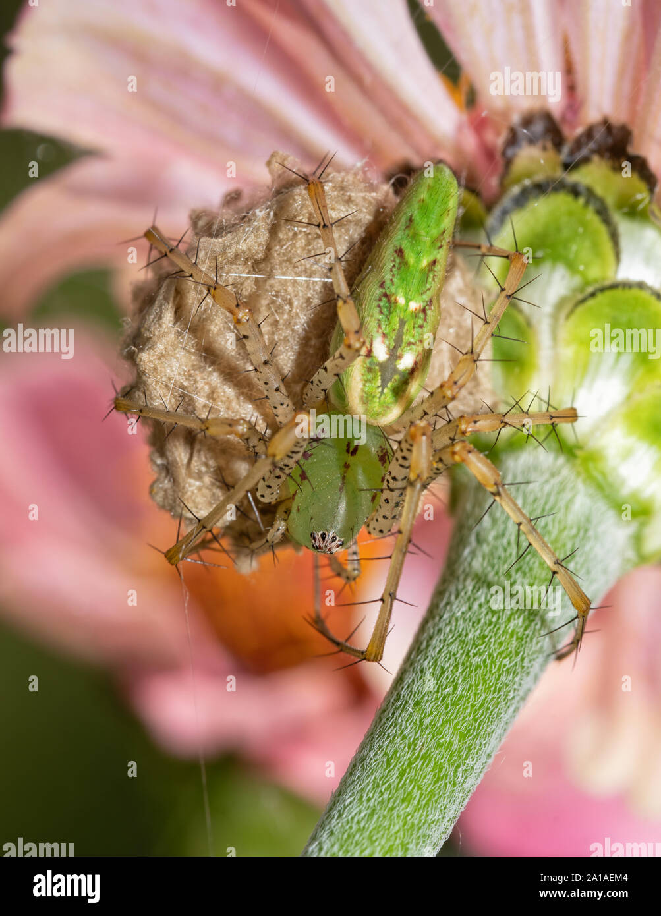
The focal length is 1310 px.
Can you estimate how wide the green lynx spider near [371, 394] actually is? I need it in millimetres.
30 mm
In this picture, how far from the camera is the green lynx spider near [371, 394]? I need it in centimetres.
8.1 cm
